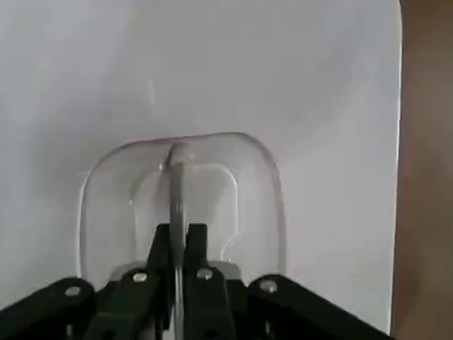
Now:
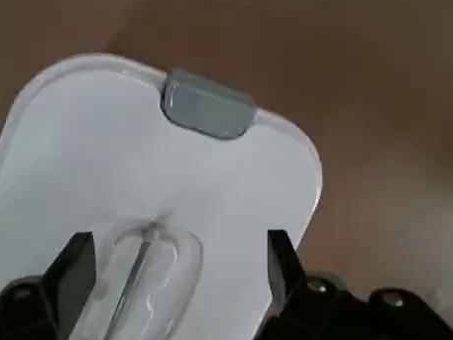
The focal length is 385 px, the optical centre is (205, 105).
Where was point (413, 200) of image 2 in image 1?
out of view
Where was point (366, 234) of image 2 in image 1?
[449, 96]
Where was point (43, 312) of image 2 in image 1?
on the gripper
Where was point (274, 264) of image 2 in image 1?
on the gripper
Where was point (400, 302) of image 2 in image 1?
on the gripper
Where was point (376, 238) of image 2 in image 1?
out of view
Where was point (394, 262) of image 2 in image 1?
out of view
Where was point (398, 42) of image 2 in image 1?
out of view
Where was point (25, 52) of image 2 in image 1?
out of view
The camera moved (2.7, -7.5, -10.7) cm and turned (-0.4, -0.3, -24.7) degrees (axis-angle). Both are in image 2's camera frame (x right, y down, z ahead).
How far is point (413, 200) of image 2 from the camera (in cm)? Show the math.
Same point in image 1: out of view, so can't triangulate
Estimated depth ≈ 51.0 cm
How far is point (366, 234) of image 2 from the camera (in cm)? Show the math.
Same point in image 1: (449, 96)
Lens distortion: small
Corrected for the turn = (449, 96) rotated by (0.4, 0.3, 24.7) degrees = (434, 197)
Shift in x = 434 − 366 = 68 px
Pixels from centre = 434 − 205 = 229 px
Depth = (focal length × move right − pixels from centre × move ahead) ÷ shift = (385 × 2.7 − 229 × (-10.7)) ÷ 68 = (1039.5 − (-2450.3)) ÷ 68 = 3489.8 ÷ 68 = 51.3 cm
